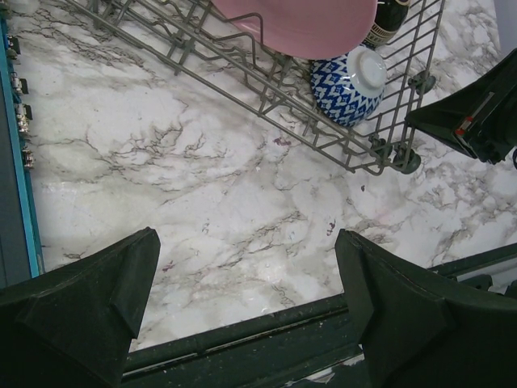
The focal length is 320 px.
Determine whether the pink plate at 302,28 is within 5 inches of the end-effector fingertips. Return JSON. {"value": false}
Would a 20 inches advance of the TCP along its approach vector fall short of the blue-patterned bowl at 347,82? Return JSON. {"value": false}
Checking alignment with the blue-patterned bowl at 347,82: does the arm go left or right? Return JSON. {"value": "right"}
